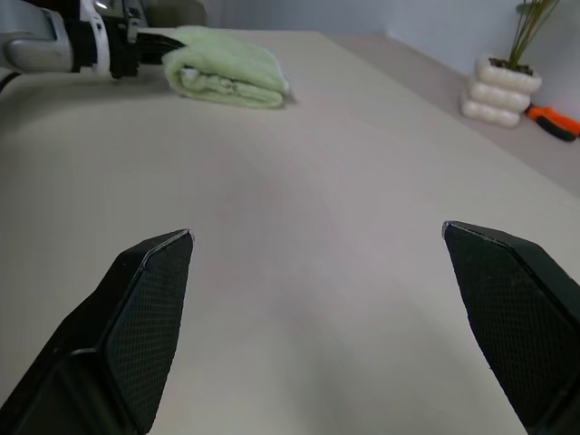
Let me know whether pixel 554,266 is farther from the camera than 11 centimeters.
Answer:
no
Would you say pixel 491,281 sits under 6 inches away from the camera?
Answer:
yes
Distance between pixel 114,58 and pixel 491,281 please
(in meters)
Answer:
0.44 meters
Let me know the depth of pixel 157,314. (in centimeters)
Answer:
7 centimeters
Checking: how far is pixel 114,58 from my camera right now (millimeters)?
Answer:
397 millimeters
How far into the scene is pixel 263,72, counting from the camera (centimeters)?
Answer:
45 centimeters
